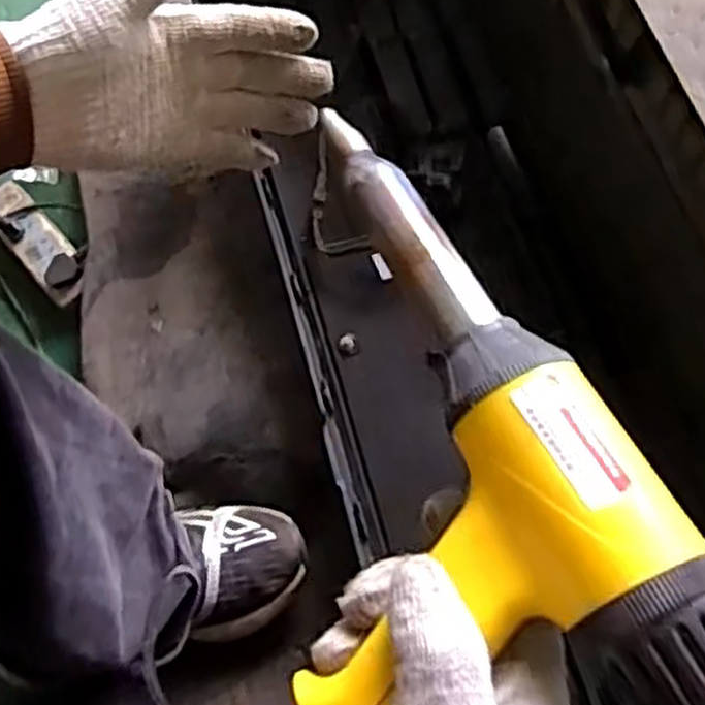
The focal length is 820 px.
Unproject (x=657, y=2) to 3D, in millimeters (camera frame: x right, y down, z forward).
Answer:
(390, -452, 1033)

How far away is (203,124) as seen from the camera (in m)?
0.47

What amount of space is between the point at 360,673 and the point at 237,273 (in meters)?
0.58

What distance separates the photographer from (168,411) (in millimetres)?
810

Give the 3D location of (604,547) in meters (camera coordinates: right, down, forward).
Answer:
(0.086, 0.064, 0.313)

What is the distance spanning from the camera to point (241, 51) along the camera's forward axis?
1.495ft

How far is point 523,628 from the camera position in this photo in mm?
345

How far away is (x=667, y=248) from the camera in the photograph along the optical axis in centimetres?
85.5

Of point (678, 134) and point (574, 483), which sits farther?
point (678, 134)

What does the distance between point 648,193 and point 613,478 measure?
606mm

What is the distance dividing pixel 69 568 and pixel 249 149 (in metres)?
0.29

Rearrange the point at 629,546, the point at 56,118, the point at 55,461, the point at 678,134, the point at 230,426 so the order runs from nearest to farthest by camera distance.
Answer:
the point at 629,546, the point at 56,118, the point at 55,461, the point at 678,134, the point at 230,426

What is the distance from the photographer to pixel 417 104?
91.2 cm

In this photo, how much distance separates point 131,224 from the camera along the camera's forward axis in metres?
0.90

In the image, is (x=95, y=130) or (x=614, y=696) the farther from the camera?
(x=614, y=696)

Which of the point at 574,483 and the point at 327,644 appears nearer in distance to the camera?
the point at 574,483

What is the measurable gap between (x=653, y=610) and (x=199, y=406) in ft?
1.85

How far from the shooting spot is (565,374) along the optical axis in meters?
0.34

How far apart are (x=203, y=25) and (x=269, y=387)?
44.1 cm

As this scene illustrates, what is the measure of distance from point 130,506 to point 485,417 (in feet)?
1.22

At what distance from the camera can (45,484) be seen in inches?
19.27

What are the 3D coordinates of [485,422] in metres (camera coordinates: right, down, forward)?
(0.051, 0.025, 0.341)

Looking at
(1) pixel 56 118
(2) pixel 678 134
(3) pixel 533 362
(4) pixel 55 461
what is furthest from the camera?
(2) pixel 678 134
